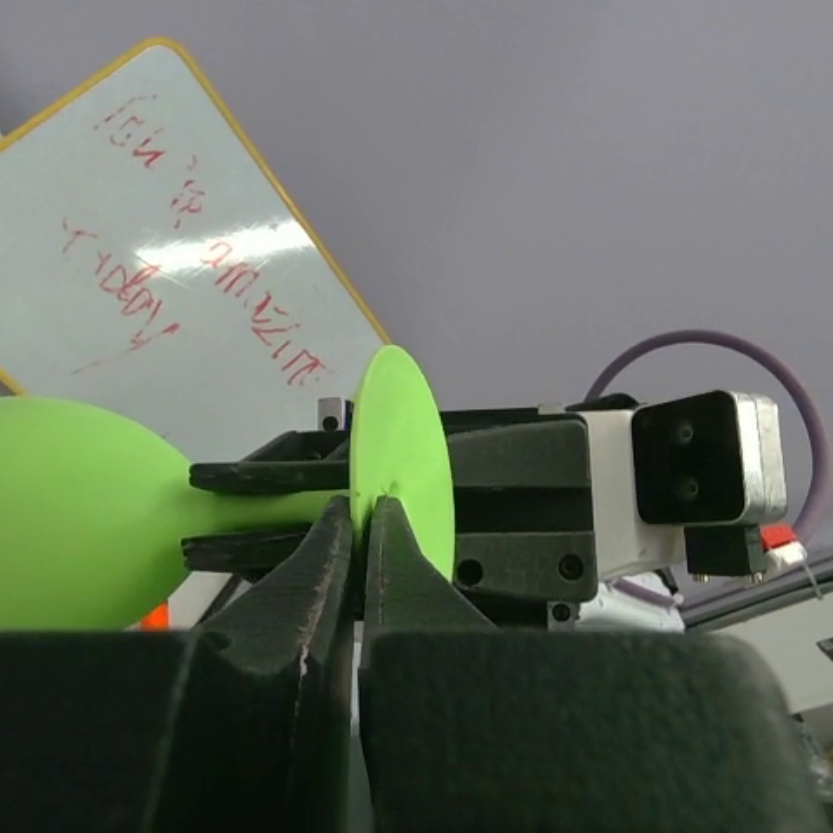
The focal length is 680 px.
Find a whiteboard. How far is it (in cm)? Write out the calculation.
Location: (132, 268)
Edges: (9, 386), (285, 192)
Span in pixels = √((285 - 9)² + (386 - 192)²) = 337 px
Real span ≈ 27.9 cm
Depth = focal length · real span / span in pixels = 680 · 27.9 / 337 = 56.3 cm
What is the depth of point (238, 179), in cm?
58.4
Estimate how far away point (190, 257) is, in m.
0.58
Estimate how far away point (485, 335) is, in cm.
71.4
